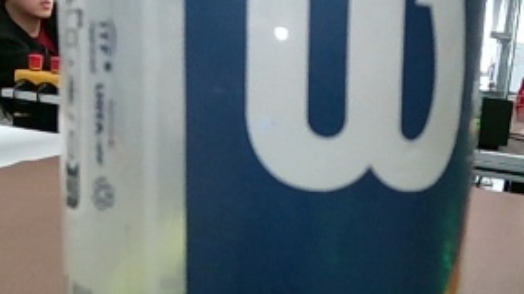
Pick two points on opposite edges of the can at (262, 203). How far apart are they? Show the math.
Actual span ≈ 5.4 cm
Endpoints: (64, 203), (468, 203)
Apparent span = 468 - 64 = 404 px
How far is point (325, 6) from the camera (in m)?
0.08
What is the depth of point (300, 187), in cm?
8.2
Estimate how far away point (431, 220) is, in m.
0.09
